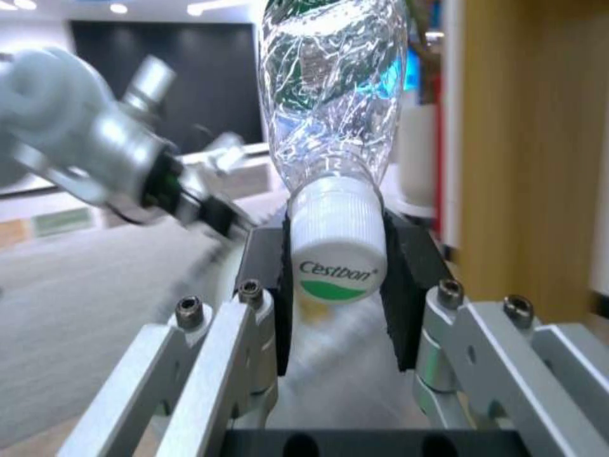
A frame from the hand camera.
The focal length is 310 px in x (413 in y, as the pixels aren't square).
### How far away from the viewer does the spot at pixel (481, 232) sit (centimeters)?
The camera is 42.9 cm from the spot at pixel (481, 232).

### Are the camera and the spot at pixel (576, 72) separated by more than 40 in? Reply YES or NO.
NO

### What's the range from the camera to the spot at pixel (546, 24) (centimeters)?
It's roughly 42.2 cm from the lens.

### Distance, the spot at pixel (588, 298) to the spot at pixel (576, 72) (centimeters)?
Roughly 31.8 cm.

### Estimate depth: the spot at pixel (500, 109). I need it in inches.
Close to 16.2 in.

